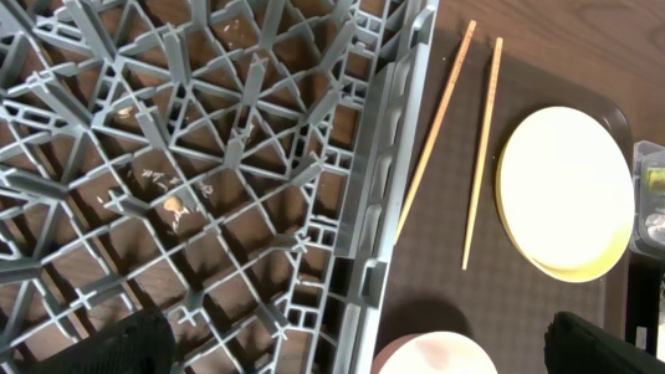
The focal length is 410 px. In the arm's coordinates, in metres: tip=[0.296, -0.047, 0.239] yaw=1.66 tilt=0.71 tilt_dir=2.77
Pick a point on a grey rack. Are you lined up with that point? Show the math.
Grey rack: pixel (39, 131)
Where the gripper would land if it went straight down: (247, 277)
Error right in the image ~ -0.149 m
Error up in the image ~ 0.102 m
Image right, in the arm's axes = (cos(yaw), sin(yaw)) = (cos(1.66), sin(1.66)) = (-0.089, 0.996)
Image up, in the arm's axes = (-sin(yaw), cos(yaw)) = (-0.996, -0.089)
Move = error right * image right + error up * image up = -0.149 * (-0.089, 0.996) + 0.102 * (-0.996, -0.089) = (-0.088, -0.157) m
Goal = tip + move = (0.296, -0.047) + (-0.088, -0.157) = (0.208, -0.204) m
Distance to move = sqrt((-0.088)**2 + (-0.157)**2) = 0.180 m
Lined up (within 0.02 m)? 0.180 >= 0.02, so no
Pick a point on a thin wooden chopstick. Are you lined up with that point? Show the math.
Thin wooden chopstick: pixel (497, 46)
Where the gripper would land if it went straight down: (247, 277)
Error right in the image ~ 0.238 m
Error up in the image ~ 0.233 m
Image right, in the arm's axes = (cos(yaw), sin(yaw)) = (cos(1.66), sin(1.66)) = (-0.089, 0.996)
Image up, in the arm's axes = (-sin(yaw), cos(yaw)) = (-0.996, -0.089)
Move = error right * image right + error up * image up = 0.238 * (-0.089, 0.996) + 0.233 * (-0.996, -0.089) = (-0.253, 0.216) m
Goal = tip + move = (0.296, -0.047) + (-0.253, 0.216) = (0.043, 0.169) m
Distance to move = sqrt((-0.253)**2 + 0.216**2) = 0.333 m
Lined up (within 0.02 m)? 0.333 >= 0.02, so no
